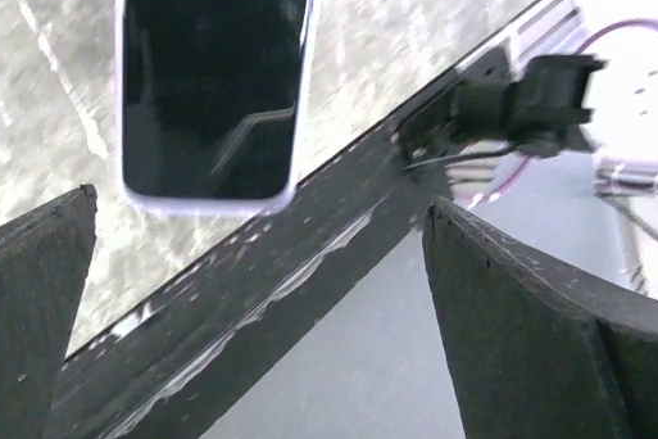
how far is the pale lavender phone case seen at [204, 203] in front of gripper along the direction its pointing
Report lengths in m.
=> Something like 0.044 m.
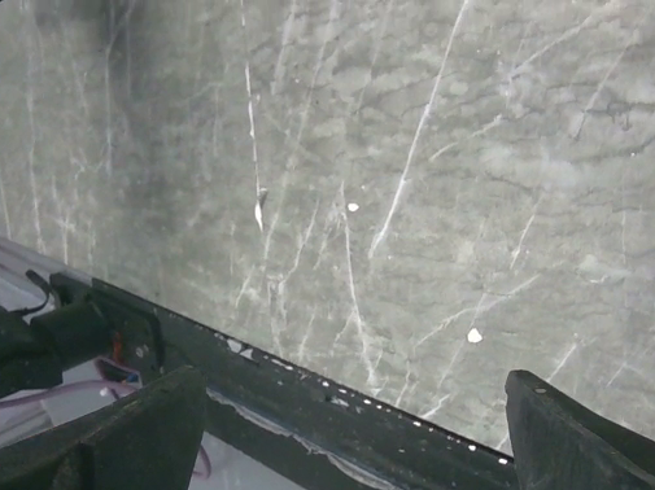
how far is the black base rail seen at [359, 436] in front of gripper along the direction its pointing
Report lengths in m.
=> Something like 0.115 m.
